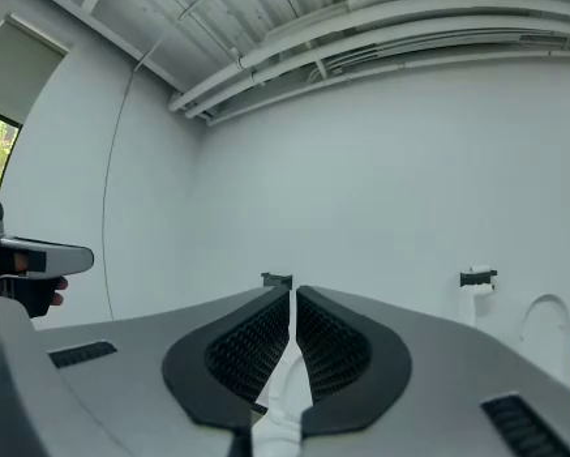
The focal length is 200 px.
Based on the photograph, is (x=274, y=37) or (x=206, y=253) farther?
(x=206, y=253)

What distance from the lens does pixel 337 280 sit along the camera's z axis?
3.695 feet

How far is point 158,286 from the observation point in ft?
5.339

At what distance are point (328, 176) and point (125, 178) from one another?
63.35 inches

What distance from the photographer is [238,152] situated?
166.2 centimetres

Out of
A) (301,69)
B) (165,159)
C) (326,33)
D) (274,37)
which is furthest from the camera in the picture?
(165,159)

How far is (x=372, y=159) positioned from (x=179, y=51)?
6.290 ft

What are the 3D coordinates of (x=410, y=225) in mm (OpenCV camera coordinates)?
(678, 2, 964)

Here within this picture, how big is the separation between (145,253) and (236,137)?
1338mm

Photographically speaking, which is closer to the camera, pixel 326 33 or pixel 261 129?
pixel 326 33

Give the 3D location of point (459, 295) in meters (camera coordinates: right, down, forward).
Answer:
(0.879, 0.383, 0.802)

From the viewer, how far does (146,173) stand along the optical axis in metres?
1.494

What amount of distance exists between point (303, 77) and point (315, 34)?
0.622 m

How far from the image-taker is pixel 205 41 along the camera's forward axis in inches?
45.25

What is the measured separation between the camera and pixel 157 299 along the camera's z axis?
1612mm

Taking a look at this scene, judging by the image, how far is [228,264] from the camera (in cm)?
153.2

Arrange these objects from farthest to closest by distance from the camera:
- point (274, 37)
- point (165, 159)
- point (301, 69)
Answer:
point (165, 159) > point (301, 69) > point (274, 37)

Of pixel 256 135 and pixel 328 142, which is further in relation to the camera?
pixel 256 135

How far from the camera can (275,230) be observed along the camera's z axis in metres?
1.366

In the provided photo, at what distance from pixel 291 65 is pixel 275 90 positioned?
0.529m

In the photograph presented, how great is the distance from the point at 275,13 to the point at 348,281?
196.6cm

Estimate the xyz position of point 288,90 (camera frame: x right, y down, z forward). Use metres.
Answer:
(0.028, -1.175, 1.426)

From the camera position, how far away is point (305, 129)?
4.427 feet
